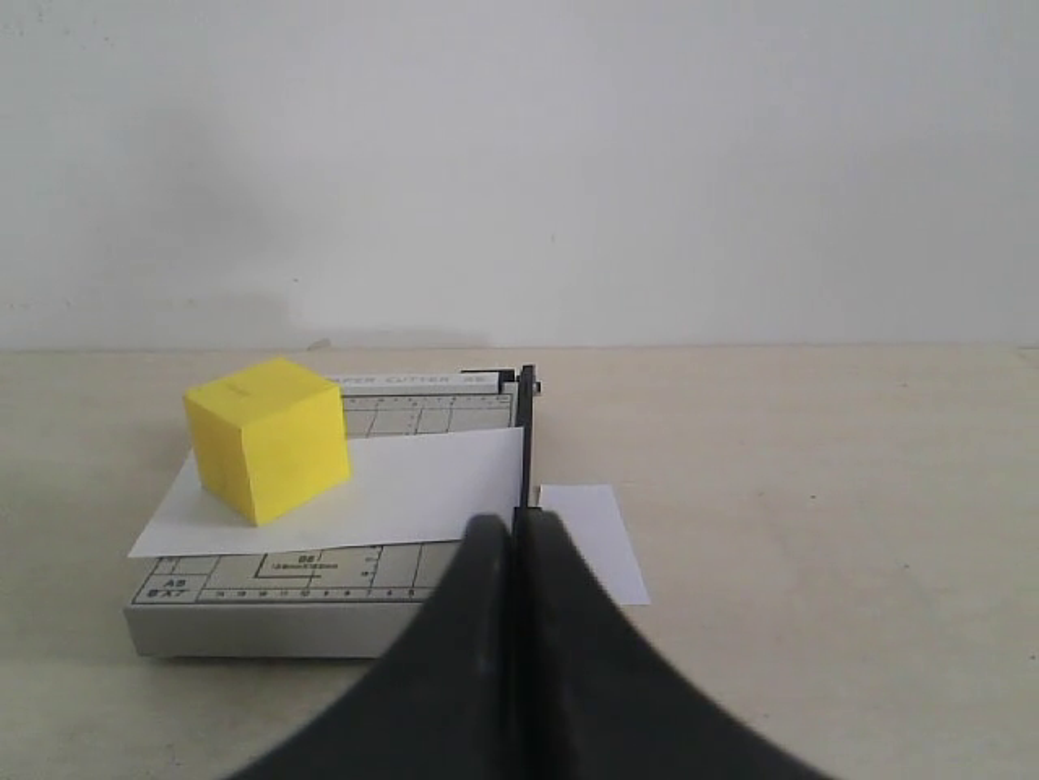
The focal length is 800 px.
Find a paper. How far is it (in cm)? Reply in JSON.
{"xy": [586, 507], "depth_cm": 48.5}
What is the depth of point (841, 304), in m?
0.662
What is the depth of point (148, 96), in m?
0.614
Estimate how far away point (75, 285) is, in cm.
69.5
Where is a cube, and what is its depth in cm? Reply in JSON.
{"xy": [268, 426], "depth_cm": 41.0}
